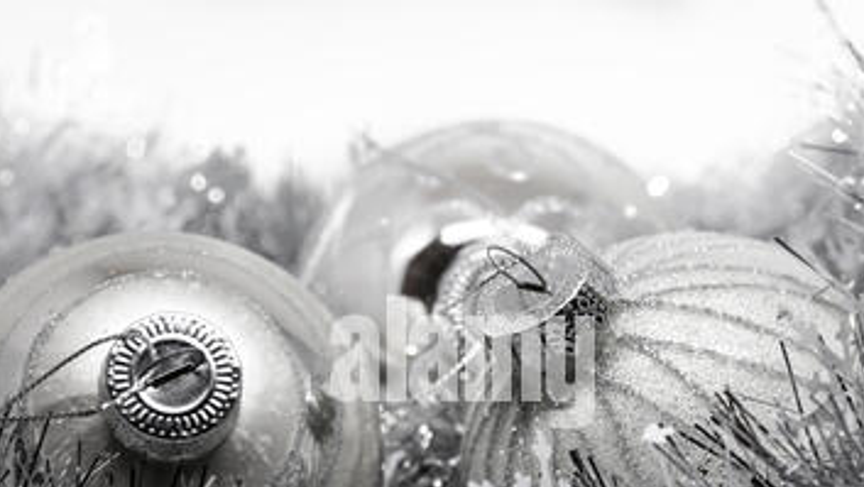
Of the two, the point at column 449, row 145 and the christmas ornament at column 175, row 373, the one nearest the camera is the christmas ornament at column 175, row 373.
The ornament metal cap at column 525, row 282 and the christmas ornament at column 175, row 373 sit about two inches from each other.
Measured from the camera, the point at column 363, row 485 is fifteen inches away.
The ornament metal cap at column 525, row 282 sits fourteen inches from the camera.
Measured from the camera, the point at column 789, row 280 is fourteen inches away.
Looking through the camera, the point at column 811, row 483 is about thirteen inches away.
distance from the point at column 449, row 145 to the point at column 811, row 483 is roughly six inches
